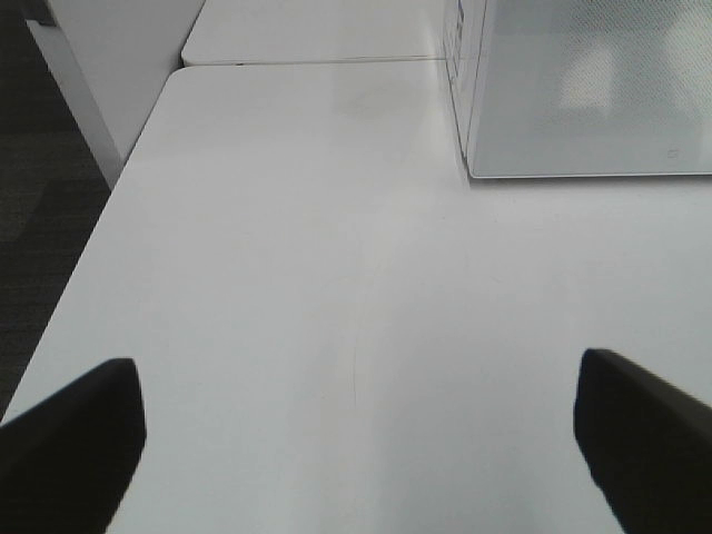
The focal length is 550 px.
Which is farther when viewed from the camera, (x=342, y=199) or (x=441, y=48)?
(x=441, y=48)

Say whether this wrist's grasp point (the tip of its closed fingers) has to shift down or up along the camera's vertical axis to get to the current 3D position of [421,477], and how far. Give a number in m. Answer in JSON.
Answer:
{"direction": "down", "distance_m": 0.118}

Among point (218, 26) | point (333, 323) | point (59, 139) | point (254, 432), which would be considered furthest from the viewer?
point (59, 139)

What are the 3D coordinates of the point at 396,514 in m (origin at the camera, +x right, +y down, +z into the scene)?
(0.026, 0.165, 0.337)

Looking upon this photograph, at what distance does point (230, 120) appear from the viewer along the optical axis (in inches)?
25.32

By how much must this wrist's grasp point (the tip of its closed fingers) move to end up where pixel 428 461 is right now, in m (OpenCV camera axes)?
(0.049, 0.110, 0.238)

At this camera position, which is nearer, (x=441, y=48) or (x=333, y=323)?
(x=333, y=323)

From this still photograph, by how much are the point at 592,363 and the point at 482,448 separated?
274mm

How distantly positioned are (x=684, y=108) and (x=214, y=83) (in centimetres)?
52.1

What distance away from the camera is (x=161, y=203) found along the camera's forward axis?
551mm

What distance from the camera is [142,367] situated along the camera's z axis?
42.0cm

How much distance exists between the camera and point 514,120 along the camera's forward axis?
0.478m

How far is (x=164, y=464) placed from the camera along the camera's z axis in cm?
36.7

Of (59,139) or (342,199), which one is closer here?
(342,199)

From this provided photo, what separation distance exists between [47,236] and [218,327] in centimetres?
136.6

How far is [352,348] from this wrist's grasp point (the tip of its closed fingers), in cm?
30.4

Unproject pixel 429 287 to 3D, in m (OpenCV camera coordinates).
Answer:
(0.063, 0.037, 0.456)

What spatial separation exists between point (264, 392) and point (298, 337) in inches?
2.00

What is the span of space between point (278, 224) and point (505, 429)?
0.270m

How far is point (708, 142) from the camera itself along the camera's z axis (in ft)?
1.604

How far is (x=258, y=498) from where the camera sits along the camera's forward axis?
0.349m

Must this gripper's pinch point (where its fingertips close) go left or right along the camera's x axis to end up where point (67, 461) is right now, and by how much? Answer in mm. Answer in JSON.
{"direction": "left", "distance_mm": 47}

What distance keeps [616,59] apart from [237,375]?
380 mm

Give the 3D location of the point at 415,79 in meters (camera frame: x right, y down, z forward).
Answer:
(0.076, -0.202, 0.679)

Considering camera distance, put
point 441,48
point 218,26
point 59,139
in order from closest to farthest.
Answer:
1. point 441,48
2. point 218,26
3. point 59,139

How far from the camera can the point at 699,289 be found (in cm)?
43.9

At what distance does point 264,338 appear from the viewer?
432 millimetres
